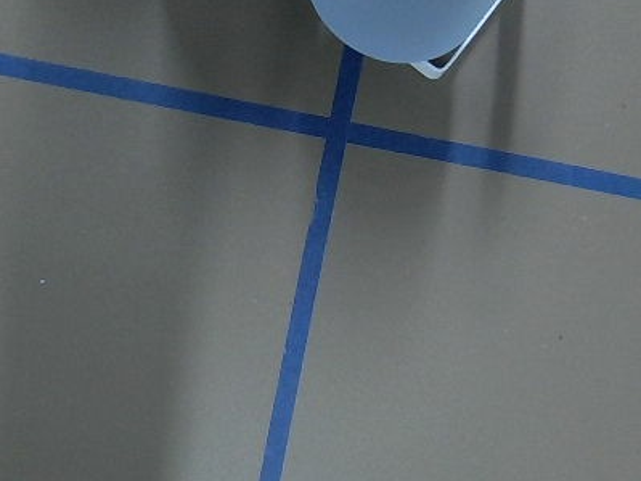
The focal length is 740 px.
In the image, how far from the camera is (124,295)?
0.354 meters

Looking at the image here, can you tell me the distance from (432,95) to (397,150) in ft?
0.103

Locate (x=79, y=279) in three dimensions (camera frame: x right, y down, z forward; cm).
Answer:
(-11.6, 1.9, 35.3)

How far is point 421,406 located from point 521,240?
95 millimetres

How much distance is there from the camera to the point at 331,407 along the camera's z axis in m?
0.360

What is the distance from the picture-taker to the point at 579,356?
0.367 metres

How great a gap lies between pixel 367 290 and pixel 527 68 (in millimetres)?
133

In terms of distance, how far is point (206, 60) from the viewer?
35.8 cm

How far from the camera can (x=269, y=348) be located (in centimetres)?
35.8

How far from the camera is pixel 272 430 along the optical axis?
0.358m

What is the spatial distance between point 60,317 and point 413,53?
0.669ft

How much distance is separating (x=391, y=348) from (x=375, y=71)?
0.440 ft

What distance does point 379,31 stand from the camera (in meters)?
0.278

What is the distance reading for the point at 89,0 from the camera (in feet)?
1.163

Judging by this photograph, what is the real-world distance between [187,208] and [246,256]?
37mm

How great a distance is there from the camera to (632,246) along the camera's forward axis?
370 mm

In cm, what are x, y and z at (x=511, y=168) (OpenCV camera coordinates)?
(9.3, -3.5, 36.5)

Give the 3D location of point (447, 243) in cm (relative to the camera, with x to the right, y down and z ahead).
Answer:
(6.2, 0.2, 36.4)
